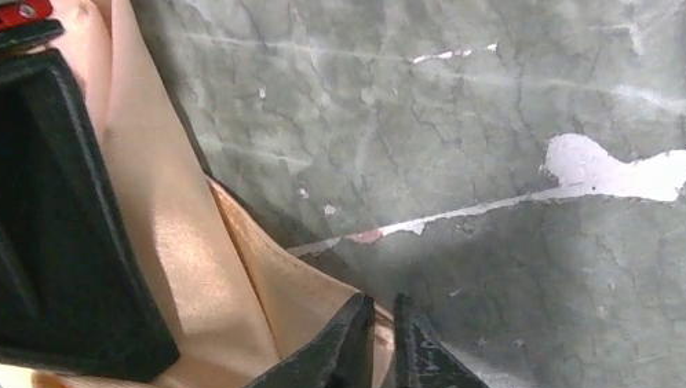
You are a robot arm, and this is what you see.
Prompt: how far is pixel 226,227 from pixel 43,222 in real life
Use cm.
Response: 5.3 centimetres

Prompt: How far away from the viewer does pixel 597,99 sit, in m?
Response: 0.119 metres

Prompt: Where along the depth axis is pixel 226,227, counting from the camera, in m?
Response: 0.176 metres

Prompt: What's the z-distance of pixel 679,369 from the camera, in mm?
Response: 117 millimetres

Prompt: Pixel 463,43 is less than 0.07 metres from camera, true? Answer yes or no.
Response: No

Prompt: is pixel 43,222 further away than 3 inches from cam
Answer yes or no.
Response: Yes

